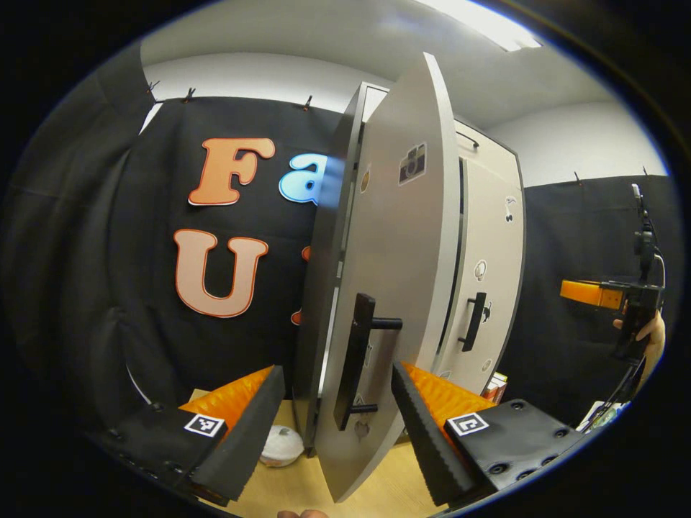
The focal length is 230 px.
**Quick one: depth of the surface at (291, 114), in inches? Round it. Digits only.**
26

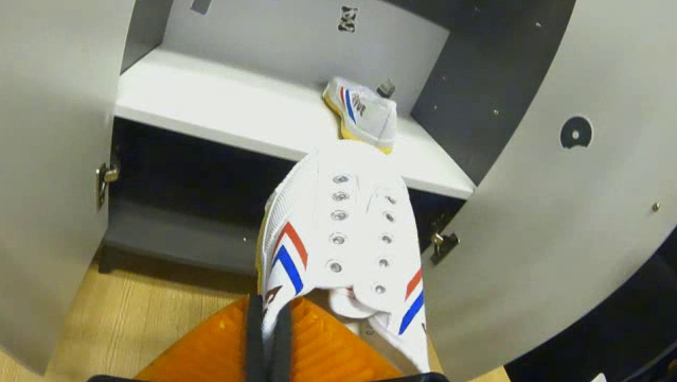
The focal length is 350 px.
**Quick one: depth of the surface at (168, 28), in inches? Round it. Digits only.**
19

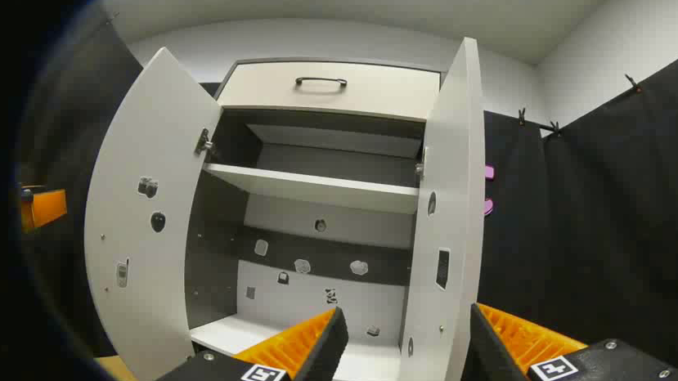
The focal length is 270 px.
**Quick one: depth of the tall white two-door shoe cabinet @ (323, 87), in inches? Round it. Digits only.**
21

